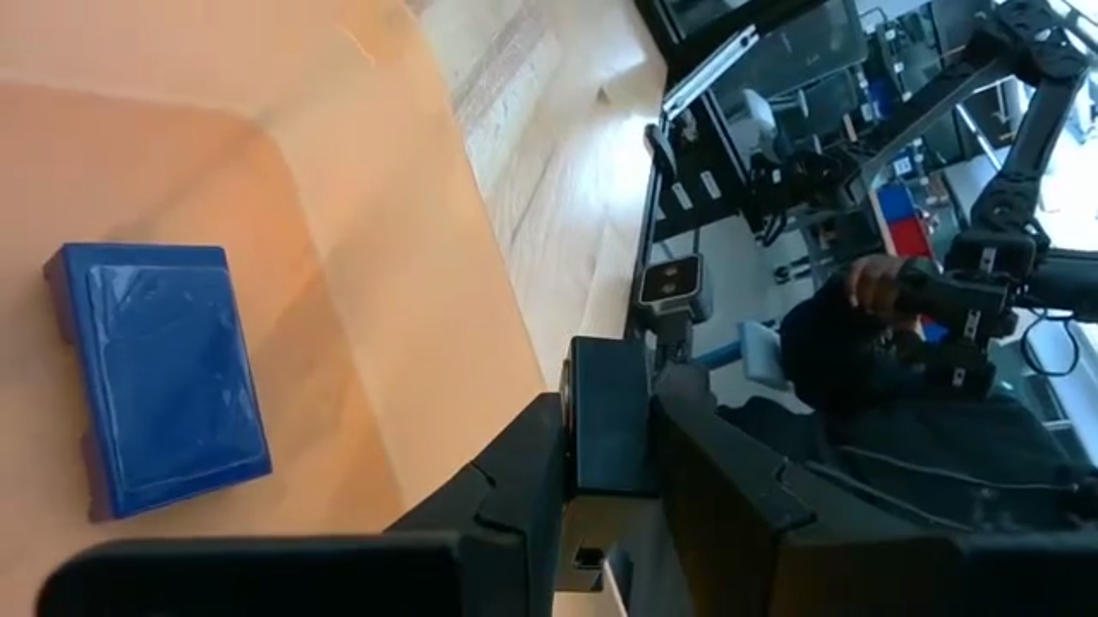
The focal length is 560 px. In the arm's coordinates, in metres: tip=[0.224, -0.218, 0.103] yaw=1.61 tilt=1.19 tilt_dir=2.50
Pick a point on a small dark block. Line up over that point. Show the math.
Small dark block: pixel (611, 412)
Going straight down, the gripper lands at: (277, 466)
Offset right in the image: about -0.008 m, after correcting for the viewing angle (in raw pixels, the point is right of the landing spot)
Offset up in the image: about -0.003 m
Image right, in the arm's axes = (cos(yaw), sin(yaw)) = (cos(1.61), sin(1.61)) = (-0.039, 0.999)
Image up, in the arm's axes = (-sin(yaw), cos(yaw)) = (-0.999, -0.039)
Move = offset right * image right + offset up * image up = -0.008 * (-0.039, 0.999) + (-0.003) * (-0.999, -0.039) = (0.003, -0.008) m
Goal = tip + move = (0.224, -0.218) + (0.003, -0.008) = (0.227, -0.226) m
Distance to move = sqrt(0.003^2 + (-0.008)^2) = 0.009 m
Already lined up (within 0.02 m)? 0.009 < 0.02, so yes
